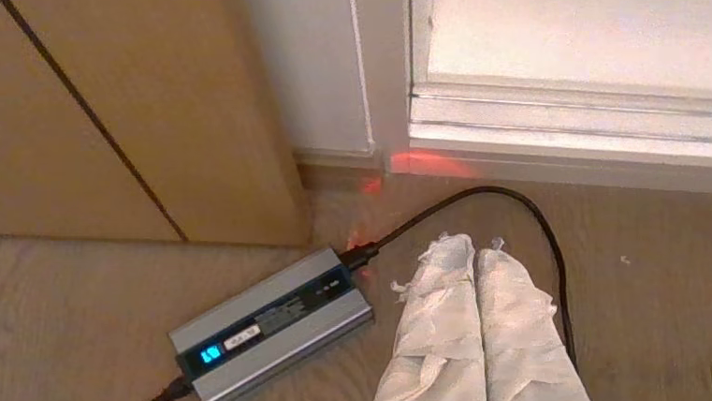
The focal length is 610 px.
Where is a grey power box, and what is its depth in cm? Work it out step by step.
Pixel: (303, 307)
Edge pixels: (185, 376), (351, 278)
Span in the image = sqrt((351 - 185)^2 + (376 - 278)^2) = 193 px
Actual span ≈ 21.6 cm
Distance from the camera = focal length * actual span / span in the image = 610 * 21.6 / 193 = 68.3 cm
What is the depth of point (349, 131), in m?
0.747
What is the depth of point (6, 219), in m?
0.749
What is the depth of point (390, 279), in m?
0.778
